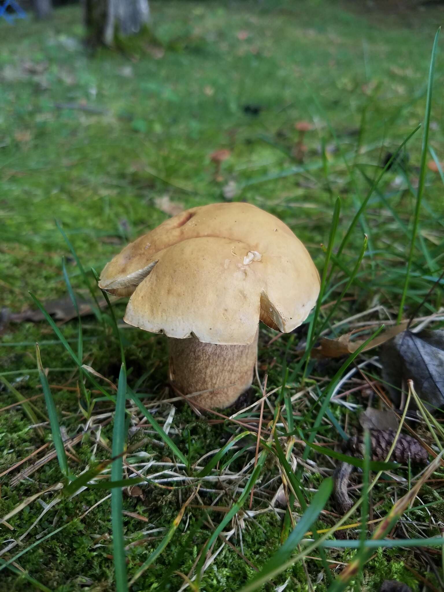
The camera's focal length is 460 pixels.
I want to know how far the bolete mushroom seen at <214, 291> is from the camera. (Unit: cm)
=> 17.7 centimeters
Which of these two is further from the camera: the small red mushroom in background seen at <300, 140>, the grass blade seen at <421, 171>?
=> the small red mushroom in background
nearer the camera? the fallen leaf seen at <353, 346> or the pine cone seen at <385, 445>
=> the pine cone
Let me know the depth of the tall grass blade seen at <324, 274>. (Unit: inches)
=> 8.5 inches
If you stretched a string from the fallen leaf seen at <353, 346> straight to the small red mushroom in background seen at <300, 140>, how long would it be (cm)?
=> 30.2 centimeters
